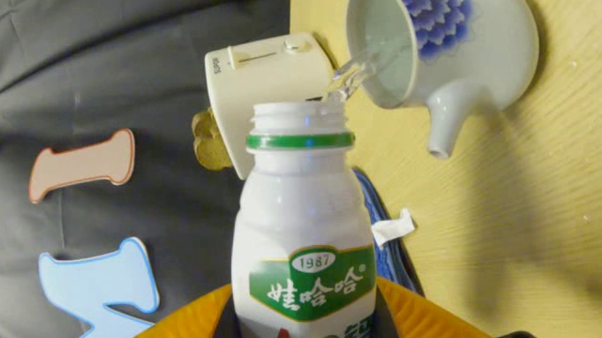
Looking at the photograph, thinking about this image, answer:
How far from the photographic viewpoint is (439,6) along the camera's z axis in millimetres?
90

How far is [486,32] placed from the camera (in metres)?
0.091

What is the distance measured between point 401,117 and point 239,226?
0.211 meters

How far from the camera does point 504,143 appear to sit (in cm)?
14.9

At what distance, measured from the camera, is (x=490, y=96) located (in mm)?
110

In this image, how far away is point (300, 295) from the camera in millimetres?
95

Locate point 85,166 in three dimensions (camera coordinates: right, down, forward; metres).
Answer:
(-0.494, 0.000, 0.564)

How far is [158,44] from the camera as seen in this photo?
0.618m

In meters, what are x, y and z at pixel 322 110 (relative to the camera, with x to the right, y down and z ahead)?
(0.007, -0.022, 0.099)

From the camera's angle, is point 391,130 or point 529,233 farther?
point 391,130

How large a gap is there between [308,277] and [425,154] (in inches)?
7.49

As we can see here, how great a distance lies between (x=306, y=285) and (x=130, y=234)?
1.763ft

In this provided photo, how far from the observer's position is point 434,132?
0.376 feet

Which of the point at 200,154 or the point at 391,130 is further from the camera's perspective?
the point at 200,154

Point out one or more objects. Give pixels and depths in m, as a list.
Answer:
- teapot (448, 42): 0.095 m
- bottle (305, 263): 0.094 m

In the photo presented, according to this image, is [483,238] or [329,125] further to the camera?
[483,238]

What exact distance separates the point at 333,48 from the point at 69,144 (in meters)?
0.679

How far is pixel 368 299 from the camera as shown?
109mm
